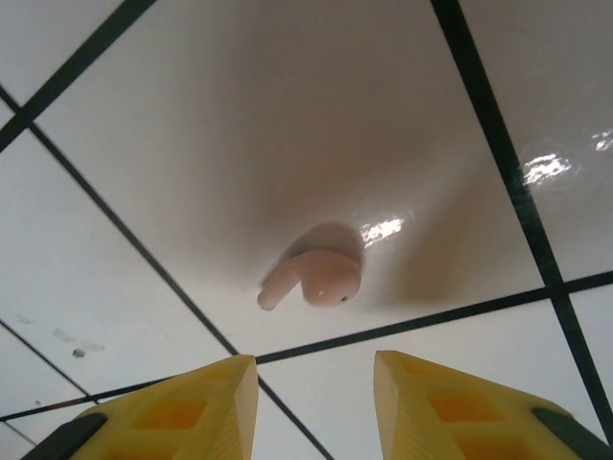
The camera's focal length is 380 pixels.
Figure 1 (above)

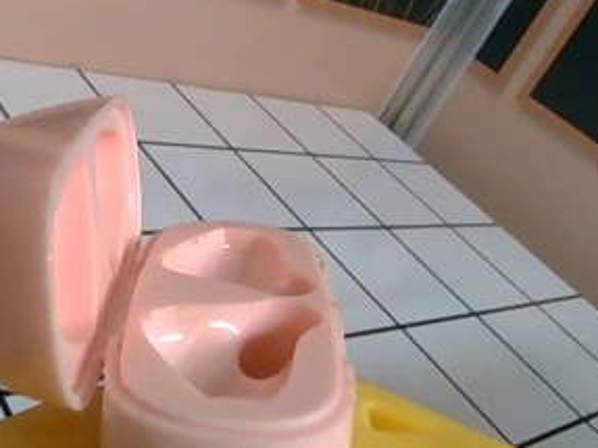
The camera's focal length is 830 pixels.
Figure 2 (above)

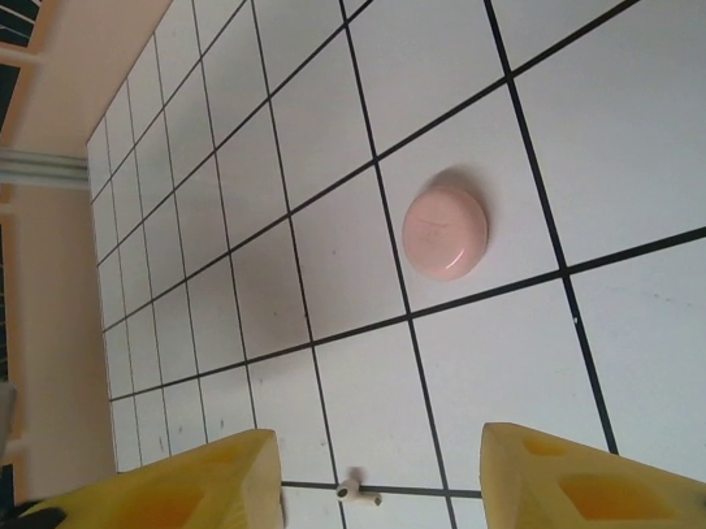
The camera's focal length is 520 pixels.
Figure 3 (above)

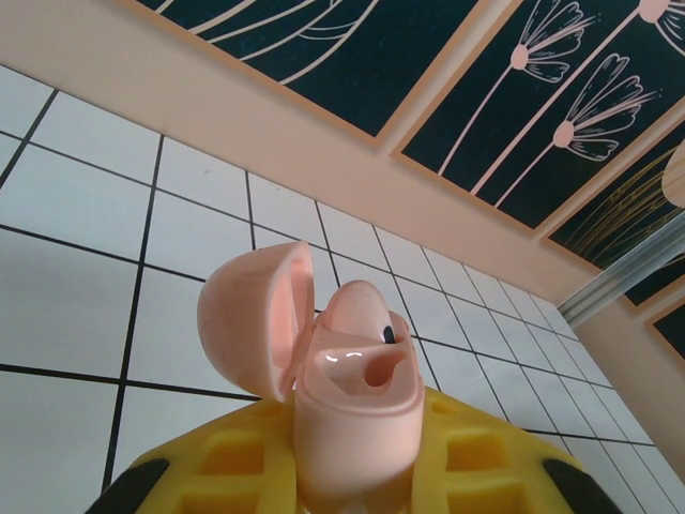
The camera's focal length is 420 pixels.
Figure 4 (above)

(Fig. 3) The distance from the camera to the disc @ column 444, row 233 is 259 millimeters.
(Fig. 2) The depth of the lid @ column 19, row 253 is 64 millimeters.
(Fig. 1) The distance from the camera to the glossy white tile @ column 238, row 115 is 84 millimeters.
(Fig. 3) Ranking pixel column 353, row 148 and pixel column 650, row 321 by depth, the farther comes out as pixel column 353, row 148.
